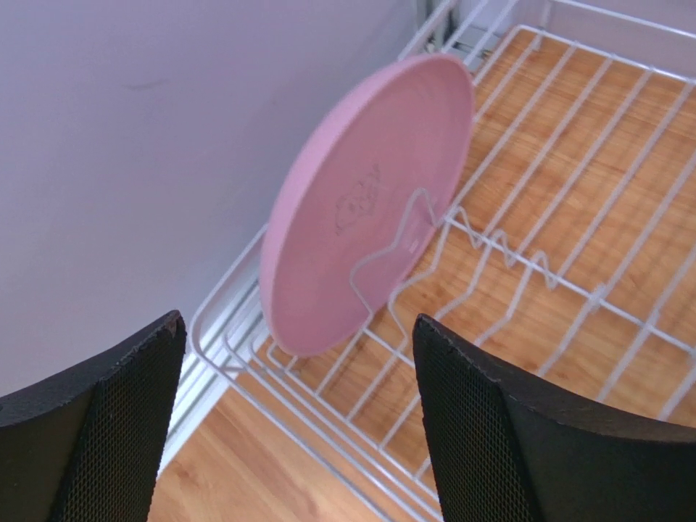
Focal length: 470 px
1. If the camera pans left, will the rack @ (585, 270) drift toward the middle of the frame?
no
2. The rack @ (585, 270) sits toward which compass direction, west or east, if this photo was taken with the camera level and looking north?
east
